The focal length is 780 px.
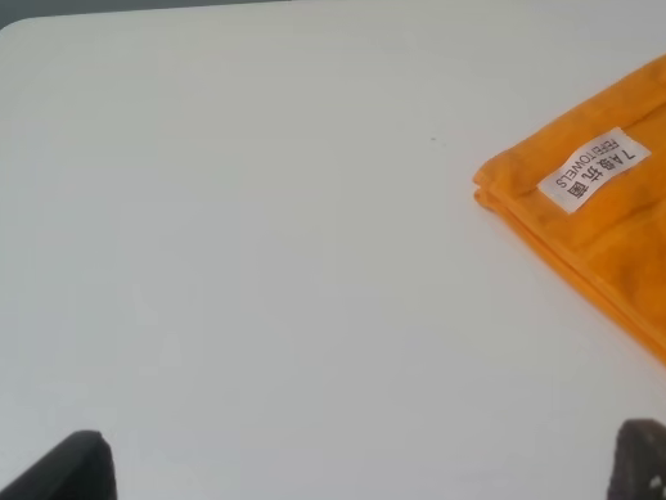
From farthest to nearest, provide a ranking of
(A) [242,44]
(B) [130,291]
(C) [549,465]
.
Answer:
(A) [242,44] > (B) [130,291] > (C) [549,465]

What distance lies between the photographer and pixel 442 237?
1.630 feet

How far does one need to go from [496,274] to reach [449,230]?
4.4cm

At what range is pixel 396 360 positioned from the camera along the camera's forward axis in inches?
17.39

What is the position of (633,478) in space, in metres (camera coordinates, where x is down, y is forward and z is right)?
(0.029, 0.102, 0.039)

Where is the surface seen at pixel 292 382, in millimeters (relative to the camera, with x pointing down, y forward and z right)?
(74, 435, -23)

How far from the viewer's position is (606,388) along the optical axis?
42.6 cm

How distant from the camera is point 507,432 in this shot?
41.2 centimetres

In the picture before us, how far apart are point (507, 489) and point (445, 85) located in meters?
0.309

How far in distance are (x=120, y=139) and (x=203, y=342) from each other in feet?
0.624

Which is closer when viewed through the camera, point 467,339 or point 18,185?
point 467,339

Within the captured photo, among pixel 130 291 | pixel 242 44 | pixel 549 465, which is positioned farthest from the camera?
pixel 242 44

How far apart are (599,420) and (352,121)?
0.882 ft

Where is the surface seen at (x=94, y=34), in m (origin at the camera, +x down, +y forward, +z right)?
(-0.177, 0.645, -0.195)

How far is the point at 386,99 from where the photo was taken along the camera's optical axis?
0.580 metres

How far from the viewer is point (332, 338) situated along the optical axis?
1.483ft

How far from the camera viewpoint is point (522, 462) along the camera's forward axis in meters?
0.402

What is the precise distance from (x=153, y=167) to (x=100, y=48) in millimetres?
149

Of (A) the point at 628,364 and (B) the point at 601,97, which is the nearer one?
(A) the point at 628,364

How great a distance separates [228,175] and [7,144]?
166 millimetres

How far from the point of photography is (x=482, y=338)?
0.449 meters

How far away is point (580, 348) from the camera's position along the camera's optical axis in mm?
442
